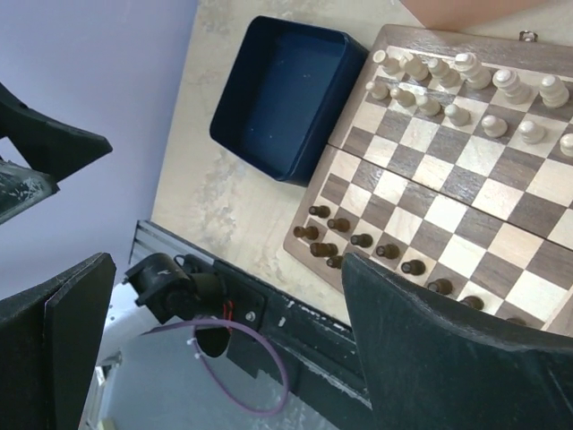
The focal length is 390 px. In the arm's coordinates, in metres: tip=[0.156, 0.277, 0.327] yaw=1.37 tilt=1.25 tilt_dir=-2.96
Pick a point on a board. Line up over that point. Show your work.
Board: pixel (483, 203)
Where the gripper would land: (479, 277)
Offset right in the picture ≈ 0.010 m
Offset up in the picture ≈ 0.064 m
Picture right, in the arm's axes = (cos(yaw), sin(yaw)) = (cos(1.37), sin(1.37)) = (0.199, 0.980)
Picture up, in the arm's axes = (-sin(yaw), cos(yaw)) = (-0.980, 0.199)
Move = offset right × picture right + offset up × picture up = 0.010 × (0.199, 0.980) + 0.064 × (-0.980, 0.199) = (-0.061, 0.023) m
Goal = tip + move = (0.156, 0.277) + (-0.061, 0.023) = (0.095, 0.300) m
Length of the move = √((-0.061)² + 0.023²) = 0.065 m
Already lined up (within 0.02 m)? 0.065 ≥ 0.02, so no
